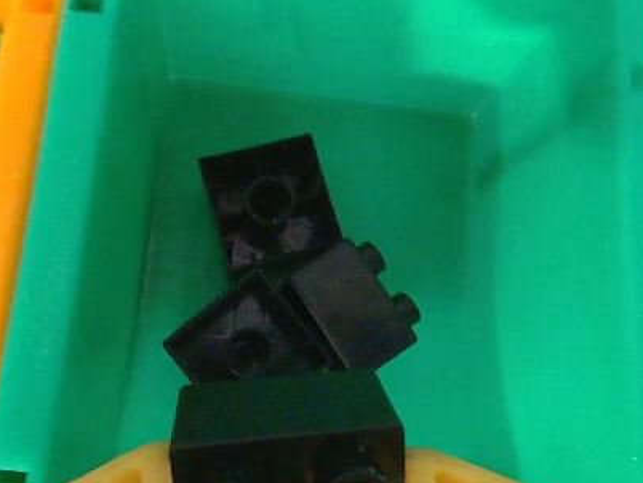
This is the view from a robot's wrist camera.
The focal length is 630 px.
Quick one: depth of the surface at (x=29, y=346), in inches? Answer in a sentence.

The camera is separated from the surface at (x=29, y=346) by 4.0 in.

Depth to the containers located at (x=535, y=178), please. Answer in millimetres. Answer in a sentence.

Along the camera's viewing axis, the containers located at (x=535, y=178) is 162 mm out.

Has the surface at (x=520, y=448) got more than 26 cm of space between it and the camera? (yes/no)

no

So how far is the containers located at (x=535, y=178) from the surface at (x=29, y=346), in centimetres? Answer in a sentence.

The Euclidean distance from the containers located at (x=535, y=178) to the surface at (x=29, y=346) measures 12.3 cm.

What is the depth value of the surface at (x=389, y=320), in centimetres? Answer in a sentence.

The surface at (x=389, y=320) sits 15.9 cm from the camera.

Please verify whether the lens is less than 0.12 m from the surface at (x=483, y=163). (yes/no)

no

